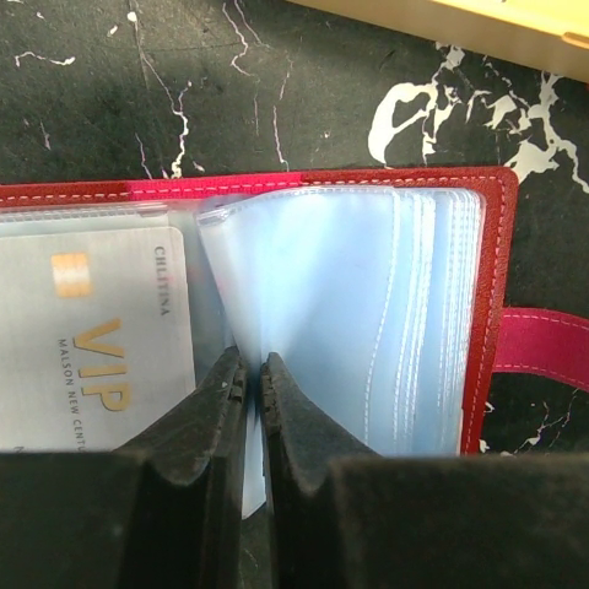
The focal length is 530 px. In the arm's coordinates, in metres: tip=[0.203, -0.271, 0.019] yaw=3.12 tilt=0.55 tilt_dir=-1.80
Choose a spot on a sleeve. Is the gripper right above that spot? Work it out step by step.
Sleeve: pixel (338, 307)
Going straight down, the gripper lands at: (250, 355)
Offset right in the image ≈ 0.024 m
Offset up in the image ≈ 0.017 m
Image right, in the arm's axes = (cos(yaw), sin(yaw)) = (cos(3.12), sin(3.12)) = (-1.000, 0.022)
Image up, in the arm's axes = (-sin(yaw), cos(yaw)) = (-0.022, -1.000)
Move = offset right × image right + offset up × image up = 0.024 × (-1.000, 0.022) + 0.017 × (-0.022, -1.000) = (-0.024, -0.016) m
Goal = tip + move = (0.203, -0.271) + (-0.024, -0.016) = (0.179, -0.287) m
Distance to move = √((-0.024)² + (-0.016)²) = 0.029 m
Lined up (within 0.02 m)? 0.029 ≥ 0.02, so no
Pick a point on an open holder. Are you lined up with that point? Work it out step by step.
Open holder: pixel (500, 246)
Going straight down, the gripper lands at: (250, 355)
Offset right in the image ≈ 0.069 m
Offset up in the image ≈ 0.033 m
Image right, in the arm's axes = (cos(yaw), sin(yaw)) = (cos(3.12), sin(3.12)) = (-1.000, 0.022)
Image up, in the arm's axes = (-sin(yaw), cos(yaw)) = (-0.022, -1.000)
Move = offset right × image right + offset up × image up = 0.069 × (-1.000, 0.022) + 0.033 × (-0.022, -1.000) = (-0.070, -0.031) m
Goal = tip + move = (0.203, -0.271) + (-0.070, -0.031) = (0.133, -0.302) m
Distance to move = √((-0.070)² + (-0.031)²) = 0.077 m
Lined up (within 0.02 m)? 0.077 ≥ 0.02, so no
